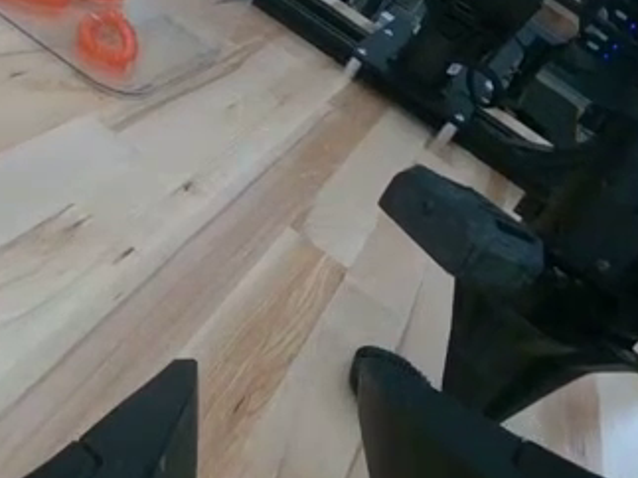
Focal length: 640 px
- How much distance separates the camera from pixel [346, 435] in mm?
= 292
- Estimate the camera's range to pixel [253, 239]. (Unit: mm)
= 364
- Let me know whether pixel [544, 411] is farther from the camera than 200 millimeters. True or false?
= true
